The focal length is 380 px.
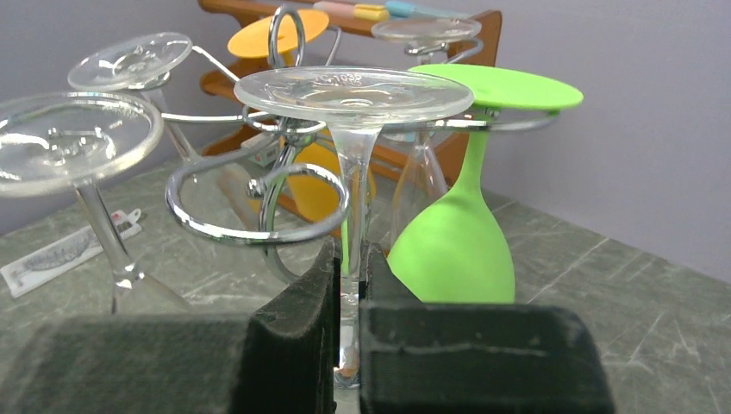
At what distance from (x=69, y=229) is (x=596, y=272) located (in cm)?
82.4

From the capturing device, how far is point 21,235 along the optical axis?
0.612 m

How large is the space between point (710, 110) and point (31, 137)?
0.588 metres

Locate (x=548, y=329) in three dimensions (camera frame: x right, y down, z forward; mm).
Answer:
(16, 11, 33)

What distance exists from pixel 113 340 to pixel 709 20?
0.552m

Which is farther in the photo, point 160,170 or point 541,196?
point 160,170

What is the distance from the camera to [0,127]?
5.44 inches

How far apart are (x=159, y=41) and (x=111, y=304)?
41.0cm

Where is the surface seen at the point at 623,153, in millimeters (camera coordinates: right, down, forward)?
(339, -69, 501)

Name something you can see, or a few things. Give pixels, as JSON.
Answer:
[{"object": "green glass", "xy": [457, 251]}, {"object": "clear wine glass", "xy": [353, 90]}]

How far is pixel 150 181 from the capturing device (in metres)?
0.722

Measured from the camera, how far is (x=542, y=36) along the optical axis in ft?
1.619

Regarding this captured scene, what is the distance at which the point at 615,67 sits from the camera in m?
0.458

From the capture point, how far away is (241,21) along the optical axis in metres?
0.617

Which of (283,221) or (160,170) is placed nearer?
(283,221)

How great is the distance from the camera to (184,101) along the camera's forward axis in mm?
784

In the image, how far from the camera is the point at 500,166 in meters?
0.634

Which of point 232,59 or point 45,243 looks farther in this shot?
point 232,59
